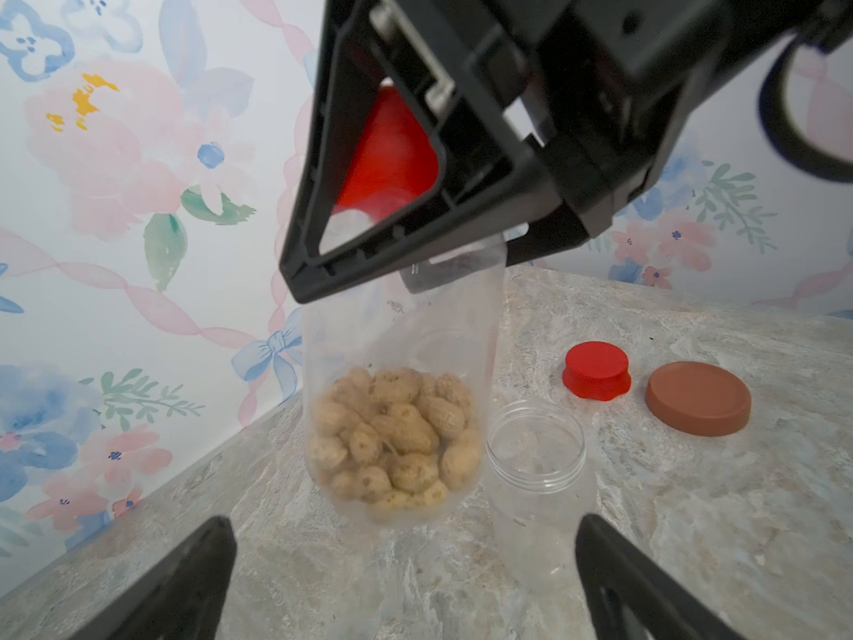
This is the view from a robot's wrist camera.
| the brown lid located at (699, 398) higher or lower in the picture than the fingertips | higher |
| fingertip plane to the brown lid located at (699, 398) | 216 millimetres |
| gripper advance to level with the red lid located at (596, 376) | 262 millimetres |
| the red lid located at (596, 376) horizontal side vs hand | right |
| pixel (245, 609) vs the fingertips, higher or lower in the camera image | lower |
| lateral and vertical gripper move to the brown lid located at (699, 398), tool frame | right by 283 millimetres and down by 126 millimetres |
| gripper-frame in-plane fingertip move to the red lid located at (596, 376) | right by 207 millimetres and down by 134 millimetres |
